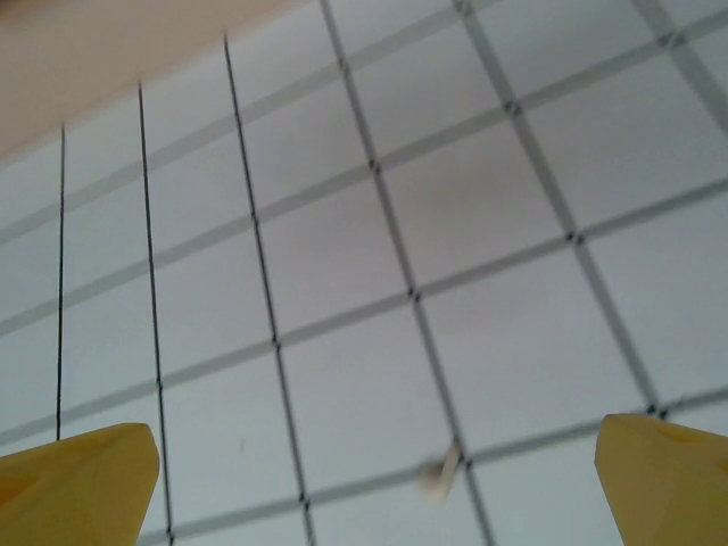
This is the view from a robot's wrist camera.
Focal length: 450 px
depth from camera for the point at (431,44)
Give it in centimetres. I'd say 33 centimeters.
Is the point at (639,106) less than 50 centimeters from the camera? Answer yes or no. Yes
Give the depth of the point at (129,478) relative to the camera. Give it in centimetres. Maybe 8 centimeters.
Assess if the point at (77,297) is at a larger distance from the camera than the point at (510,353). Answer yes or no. Yes
